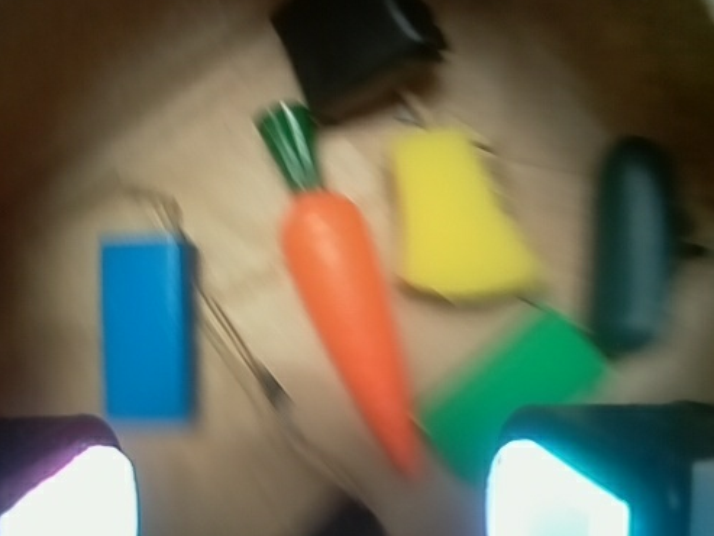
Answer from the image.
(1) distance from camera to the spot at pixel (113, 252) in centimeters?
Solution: 15.0cm
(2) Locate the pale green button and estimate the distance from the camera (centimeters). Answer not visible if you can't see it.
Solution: not visible
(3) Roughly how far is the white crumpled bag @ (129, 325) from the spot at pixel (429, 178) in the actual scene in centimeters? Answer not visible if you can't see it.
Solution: not visible
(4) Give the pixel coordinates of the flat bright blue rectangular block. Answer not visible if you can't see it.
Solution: (151, 328)
